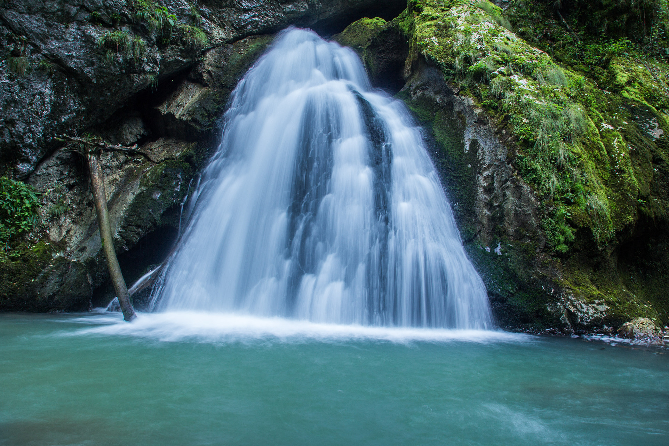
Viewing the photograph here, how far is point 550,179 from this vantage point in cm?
519

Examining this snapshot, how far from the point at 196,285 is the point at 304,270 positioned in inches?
82.2

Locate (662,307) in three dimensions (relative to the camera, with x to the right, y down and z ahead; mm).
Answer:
(5251, 1341, 5427)

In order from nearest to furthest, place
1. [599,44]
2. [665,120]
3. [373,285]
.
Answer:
1. [373,285]
2. [665,120]
3. [599,44]

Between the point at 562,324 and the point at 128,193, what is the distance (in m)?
8.55

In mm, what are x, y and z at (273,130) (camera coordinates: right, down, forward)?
(-1386, -2134, 7882)

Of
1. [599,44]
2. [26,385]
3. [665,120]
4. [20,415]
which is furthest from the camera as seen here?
[599,44]

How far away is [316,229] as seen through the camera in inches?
247

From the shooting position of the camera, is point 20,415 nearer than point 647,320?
Yes

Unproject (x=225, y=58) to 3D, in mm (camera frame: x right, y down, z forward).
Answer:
(-3147, -4769, 9947)

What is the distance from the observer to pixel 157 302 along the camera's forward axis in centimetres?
633

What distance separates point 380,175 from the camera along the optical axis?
656cm

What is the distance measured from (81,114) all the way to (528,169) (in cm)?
892

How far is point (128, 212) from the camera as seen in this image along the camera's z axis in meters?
7.43

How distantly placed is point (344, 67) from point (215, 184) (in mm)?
5334

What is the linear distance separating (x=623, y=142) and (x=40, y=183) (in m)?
11.3

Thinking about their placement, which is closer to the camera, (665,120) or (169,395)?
(169,395)

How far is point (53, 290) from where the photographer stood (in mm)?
6356

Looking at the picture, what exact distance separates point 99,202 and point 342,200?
4362 mm

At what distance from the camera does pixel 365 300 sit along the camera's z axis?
5460 millimetres

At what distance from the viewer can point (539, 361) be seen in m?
3.62

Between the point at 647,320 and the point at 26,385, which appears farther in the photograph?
the point at 647,320

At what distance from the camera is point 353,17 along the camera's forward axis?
41.2ft
